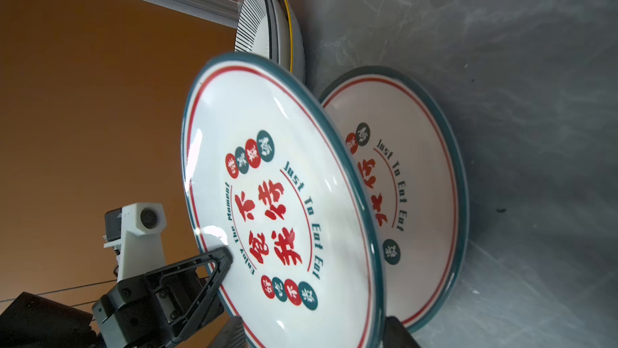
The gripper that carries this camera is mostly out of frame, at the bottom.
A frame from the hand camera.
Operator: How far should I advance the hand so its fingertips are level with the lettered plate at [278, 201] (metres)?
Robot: approx. 0.064 metres
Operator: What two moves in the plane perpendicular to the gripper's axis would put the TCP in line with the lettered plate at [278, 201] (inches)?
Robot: 1.0 inches left, 0.9 inches up
